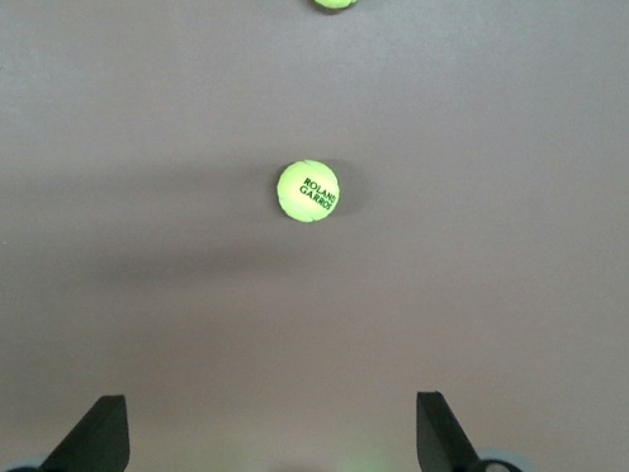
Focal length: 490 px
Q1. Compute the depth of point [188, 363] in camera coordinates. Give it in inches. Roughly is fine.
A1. Approx. 26 inches.

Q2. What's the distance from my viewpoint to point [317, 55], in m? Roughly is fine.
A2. Approx. 0.54 meters.

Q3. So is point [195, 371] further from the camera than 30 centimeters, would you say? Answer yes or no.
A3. Yes.

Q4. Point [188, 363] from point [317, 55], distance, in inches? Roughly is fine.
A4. Approx. 17 inches.

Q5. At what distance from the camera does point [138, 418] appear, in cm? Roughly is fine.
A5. Approx. 68 centimeters.

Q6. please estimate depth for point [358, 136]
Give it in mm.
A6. Approx. 563 millimeters.

